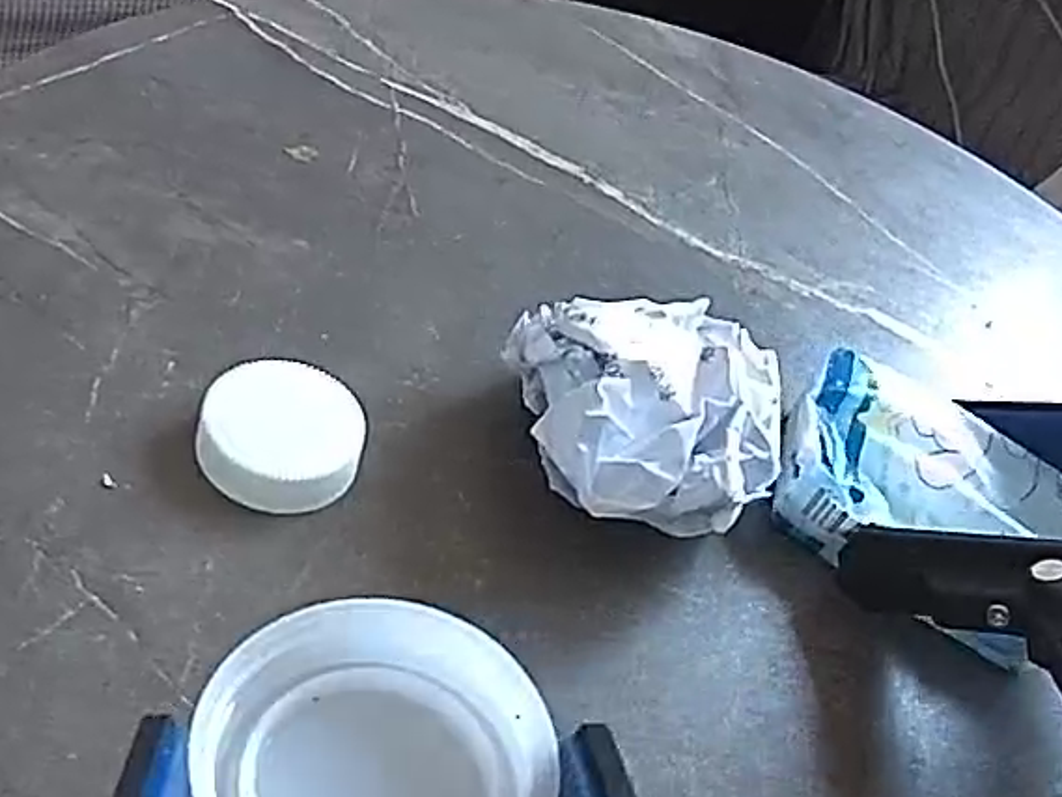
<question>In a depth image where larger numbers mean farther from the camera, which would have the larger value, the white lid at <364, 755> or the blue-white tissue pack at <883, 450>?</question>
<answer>the blue-white tissue pack</answer>
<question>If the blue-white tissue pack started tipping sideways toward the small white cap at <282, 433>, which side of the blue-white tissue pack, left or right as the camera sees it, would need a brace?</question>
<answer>left</answer>
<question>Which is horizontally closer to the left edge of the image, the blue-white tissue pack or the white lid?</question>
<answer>the white lid</answer>
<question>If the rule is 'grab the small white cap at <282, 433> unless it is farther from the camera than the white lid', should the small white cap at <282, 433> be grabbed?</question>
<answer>no</answer>
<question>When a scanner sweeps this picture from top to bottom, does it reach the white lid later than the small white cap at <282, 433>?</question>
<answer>yes</answer>
